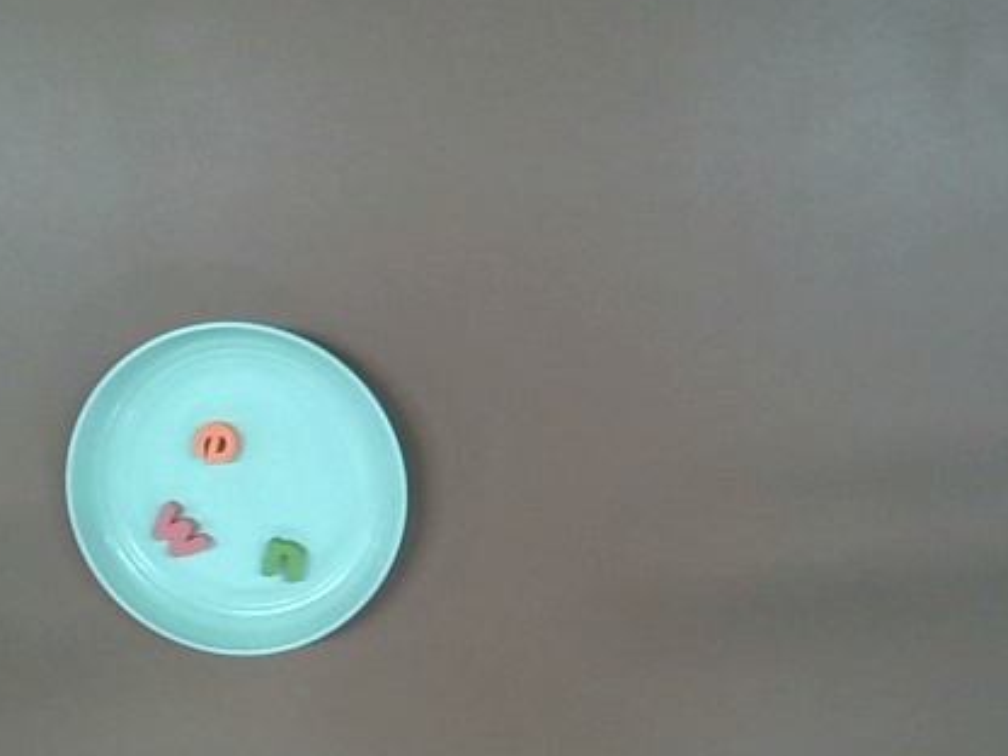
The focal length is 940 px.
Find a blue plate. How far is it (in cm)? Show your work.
Location: (299, 514)
Edge pixels: (66, 488), (405, 488)
Size in pixels = 405 - 66 = 339 px
Actual size: about 19.8 cm
Depth = focal length * actual size / size in pixels = 940 * 19.8 / 339 = 54.9 cm
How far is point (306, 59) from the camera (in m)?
0.510
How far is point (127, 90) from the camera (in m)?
0.517
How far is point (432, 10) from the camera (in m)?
0.503
